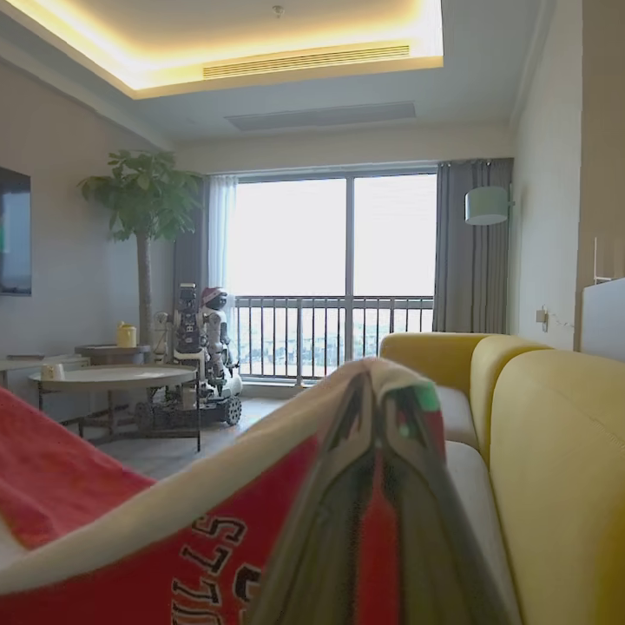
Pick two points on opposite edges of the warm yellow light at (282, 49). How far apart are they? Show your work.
True span ≈ 239.7 cm
Endpoints: (61, 49), (442, 49)
Apparent span = 442 − 61 = 381 px
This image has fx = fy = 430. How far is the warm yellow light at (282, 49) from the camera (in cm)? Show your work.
Distance from the camera = focal length × true span / apparent span = 430 × 239.7 / 381 = 270.5 cm
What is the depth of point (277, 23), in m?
2.637
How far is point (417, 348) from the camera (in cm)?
284.6
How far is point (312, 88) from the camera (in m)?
3.163
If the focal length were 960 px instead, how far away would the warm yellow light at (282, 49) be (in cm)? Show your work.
Distance from the camera = focal length × true span / apparent span = 960 × 239.7 / 381 = 604.0 cm
